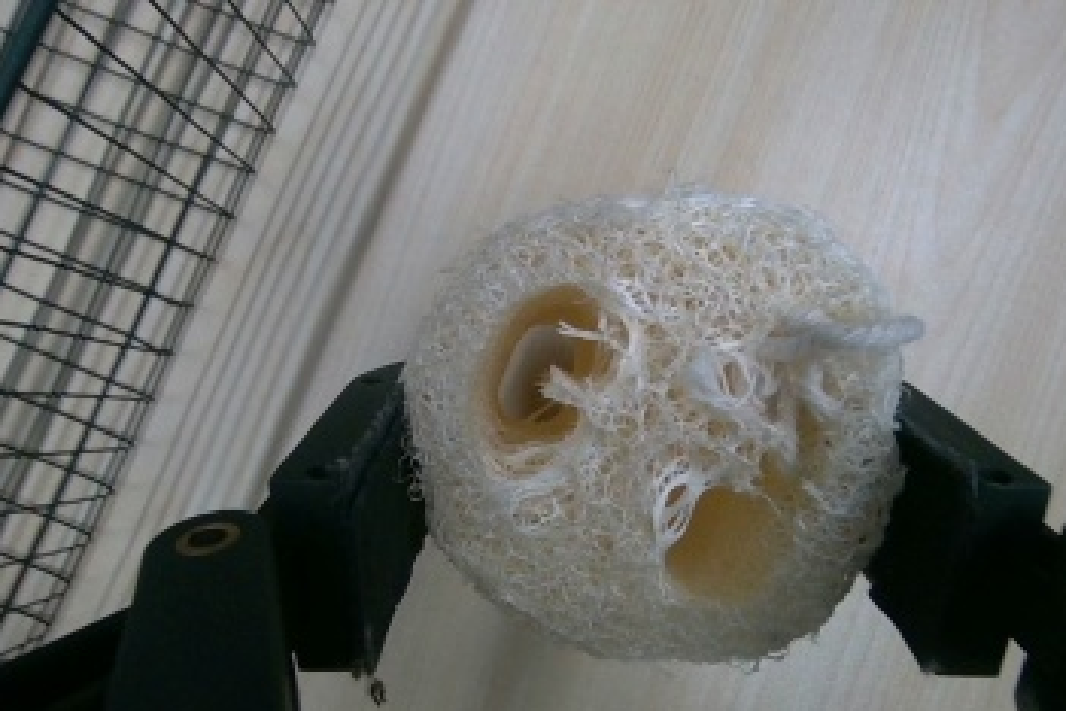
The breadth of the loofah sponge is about 60 mm.
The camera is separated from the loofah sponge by 76 mm.
